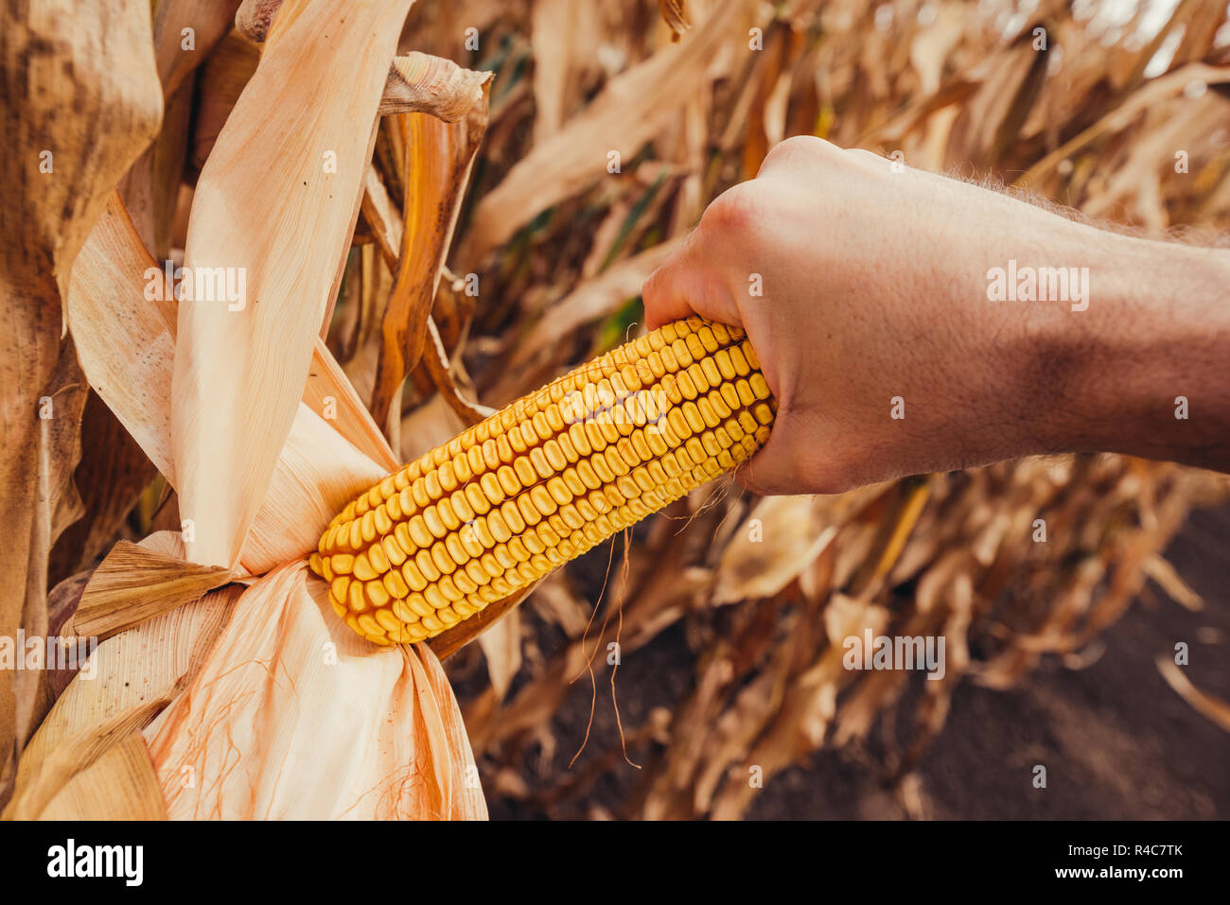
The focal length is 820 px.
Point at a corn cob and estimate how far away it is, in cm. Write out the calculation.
Position in the image: (546, 479)
Endpoints: (332, 601), (757, 361)
Apparent size = sqrt((757 - 332)^2 + (601 - 361)^2) = 488 px
Physical size ≈ 14.5 cm
Distance from the camera = focal length * physical size / apparent size = 820 * 14.5 / 488 = 24.4 cm
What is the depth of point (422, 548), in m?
0.247
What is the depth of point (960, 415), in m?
0.226
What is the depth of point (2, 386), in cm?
22.5
